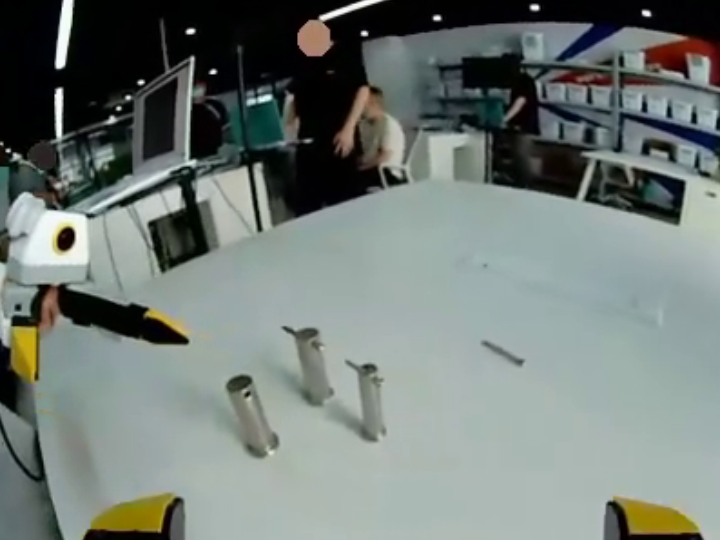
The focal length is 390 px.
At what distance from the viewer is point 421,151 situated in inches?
136.76

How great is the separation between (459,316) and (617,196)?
4793 mm

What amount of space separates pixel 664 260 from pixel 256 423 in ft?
2.296

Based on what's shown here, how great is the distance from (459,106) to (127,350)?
19.362 ft

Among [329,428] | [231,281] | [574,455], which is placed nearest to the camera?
[574,455]

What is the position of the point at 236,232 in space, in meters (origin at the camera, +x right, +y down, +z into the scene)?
(-0.732, -0.238, 2.218)

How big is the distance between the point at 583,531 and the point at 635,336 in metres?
0.262

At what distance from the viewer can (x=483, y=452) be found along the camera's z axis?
0.776 ft

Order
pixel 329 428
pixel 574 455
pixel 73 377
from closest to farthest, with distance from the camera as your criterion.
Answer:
pixel 574 455 < pixel 329 428 < pixel 73 377

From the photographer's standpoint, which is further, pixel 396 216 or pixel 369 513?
pixel 396 216

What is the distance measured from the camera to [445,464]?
0.231m

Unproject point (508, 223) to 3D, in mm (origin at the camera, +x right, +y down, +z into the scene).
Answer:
(292, -99, 722)

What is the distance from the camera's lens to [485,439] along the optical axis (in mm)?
248

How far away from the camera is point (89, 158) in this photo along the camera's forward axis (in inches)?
156.44

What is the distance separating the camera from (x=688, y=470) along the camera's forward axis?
0.177 meters

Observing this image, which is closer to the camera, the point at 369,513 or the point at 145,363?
the point at 369,513

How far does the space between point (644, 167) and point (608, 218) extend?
232.0 cm

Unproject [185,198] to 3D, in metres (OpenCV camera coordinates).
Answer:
(-0.457, -0.203, 0.937)

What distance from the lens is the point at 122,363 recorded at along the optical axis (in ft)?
1.264

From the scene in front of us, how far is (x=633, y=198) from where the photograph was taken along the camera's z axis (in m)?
3.858

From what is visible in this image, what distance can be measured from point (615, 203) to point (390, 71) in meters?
3.736

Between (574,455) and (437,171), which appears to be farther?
(437,171)

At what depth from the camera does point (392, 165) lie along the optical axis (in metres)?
2.980
